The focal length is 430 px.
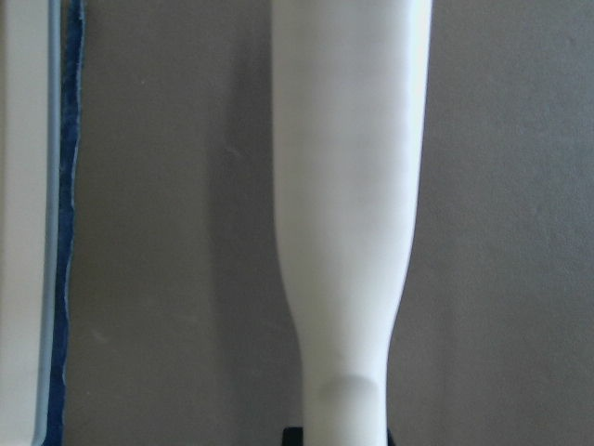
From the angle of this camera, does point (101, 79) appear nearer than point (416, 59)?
No

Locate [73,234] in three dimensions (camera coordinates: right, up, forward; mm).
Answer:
(-108, -6, 206)

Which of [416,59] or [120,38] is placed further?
[120,38]

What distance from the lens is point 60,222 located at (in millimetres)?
206

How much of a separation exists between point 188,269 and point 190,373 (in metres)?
0.050

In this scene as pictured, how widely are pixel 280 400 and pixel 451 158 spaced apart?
14.2 centimetres

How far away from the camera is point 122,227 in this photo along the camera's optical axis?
205 mm

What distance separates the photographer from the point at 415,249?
0.206m

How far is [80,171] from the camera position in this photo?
205 millimetres

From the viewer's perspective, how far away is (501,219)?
0.205m

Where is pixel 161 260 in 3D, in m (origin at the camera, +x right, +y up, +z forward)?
(-0.066, -0.019, 0.206)

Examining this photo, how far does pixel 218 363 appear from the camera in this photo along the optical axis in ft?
0.680

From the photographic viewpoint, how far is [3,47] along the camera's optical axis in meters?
0.196

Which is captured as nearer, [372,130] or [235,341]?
[372,130]

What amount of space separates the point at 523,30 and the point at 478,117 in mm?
46

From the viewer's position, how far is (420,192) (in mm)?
205

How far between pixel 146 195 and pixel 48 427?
12.3 centimetres

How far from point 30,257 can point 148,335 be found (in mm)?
67

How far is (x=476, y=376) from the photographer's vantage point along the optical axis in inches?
8.19

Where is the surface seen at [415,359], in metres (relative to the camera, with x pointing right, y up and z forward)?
(0.057, -0.067, 0.208)

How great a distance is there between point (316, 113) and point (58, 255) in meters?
0.154
